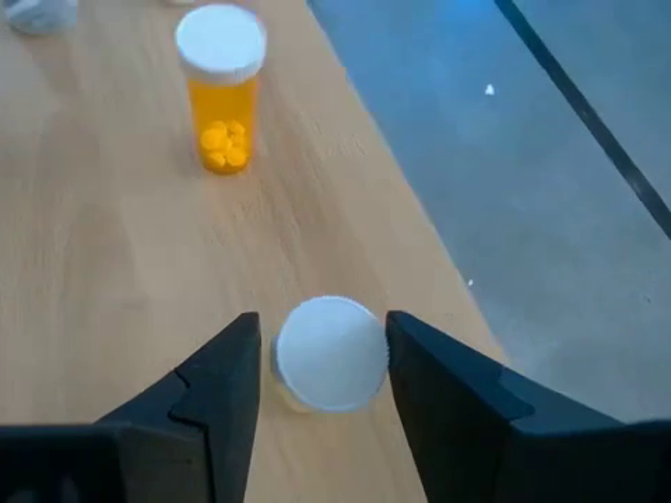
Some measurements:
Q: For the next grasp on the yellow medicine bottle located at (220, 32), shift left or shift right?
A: left
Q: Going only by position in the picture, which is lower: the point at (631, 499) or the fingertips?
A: the point at (631, 499)
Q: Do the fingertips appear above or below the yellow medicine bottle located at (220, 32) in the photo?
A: below
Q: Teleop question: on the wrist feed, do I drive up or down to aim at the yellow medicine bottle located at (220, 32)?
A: up
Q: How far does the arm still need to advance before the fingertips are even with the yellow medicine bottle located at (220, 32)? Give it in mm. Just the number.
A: 53
